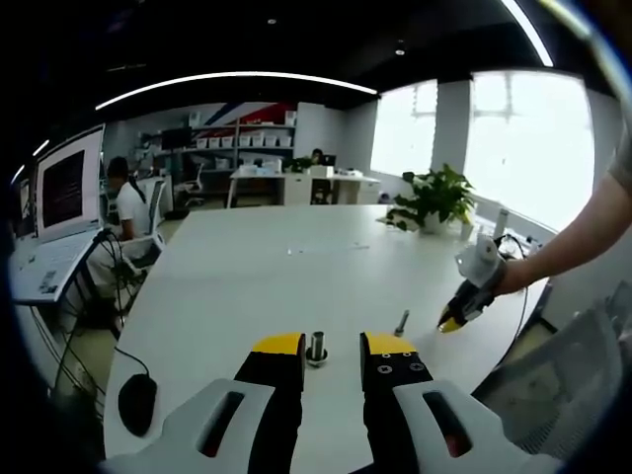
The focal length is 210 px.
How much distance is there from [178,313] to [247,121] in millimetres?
5471

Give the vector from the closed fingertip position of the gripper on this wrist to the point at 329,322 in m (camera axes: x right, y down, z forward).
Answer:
(0.005, 0.112, 0.270)

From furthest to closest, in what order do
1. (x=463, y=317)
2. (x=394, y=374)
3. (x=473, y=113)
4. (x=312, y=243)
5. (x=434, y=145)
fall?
(x=434, y=145), (x=473, y=113), (x=312, y=243), (x=463, y=317), (x=394, y=374)

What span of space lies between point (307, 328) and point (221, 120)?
565.7 cm

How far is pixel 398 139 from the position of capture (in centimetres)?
326.0

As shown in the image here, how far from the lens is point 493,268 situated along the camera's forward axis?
251 mm

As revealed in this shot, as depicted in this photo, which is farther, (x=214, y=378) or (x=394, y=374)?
(x=214, y=378)

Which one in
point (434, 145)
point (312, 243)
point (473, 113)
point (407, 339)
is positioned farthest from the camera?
point (434, 145)

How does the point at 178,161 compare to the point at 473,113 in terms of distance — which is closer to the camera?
the point at 473,113

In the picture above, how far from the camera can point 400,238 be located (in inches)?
34.59

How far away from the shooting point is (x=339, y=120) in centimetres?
506.8

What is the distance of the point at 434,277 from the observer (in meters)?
0.584

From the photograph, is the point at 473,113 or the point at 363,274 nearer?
the point at 363,274

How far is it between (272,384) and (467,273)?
33.0 centimetres

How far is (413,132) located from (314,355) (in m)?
3.555

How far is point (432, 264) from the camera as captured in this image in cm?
67.4

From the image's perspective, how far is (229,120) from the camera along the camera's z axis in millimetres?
4257

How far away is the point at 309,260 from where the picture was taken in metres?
0.632

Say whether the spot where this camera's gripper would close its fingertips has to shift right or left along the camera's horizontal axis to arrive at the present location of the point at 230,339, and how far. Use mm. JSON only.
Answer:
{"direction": "left", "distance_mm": 174}

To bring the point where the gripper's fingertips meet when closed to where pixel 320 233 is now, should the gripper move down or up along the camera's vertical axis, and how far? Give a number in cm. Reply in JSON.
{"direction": "up", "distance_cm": 8.0}

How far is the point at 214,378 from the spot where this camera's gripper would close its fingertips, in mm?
262

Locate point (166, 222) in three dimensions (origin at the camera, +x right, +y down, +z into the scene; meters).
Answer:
(-2.825, -0.319, 2.838)

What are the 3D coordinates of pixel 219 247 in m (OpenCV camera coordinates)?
(-0.371, 0.022, 0.648)

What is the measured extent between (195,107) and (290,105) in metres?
2.594

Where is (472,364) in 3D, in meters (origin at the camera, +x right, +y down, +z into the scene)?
(0.278, 0.239, 0.277)

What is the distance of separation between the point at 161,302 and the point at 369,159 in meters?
4.408

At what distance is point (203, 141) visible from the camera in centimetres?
404.6
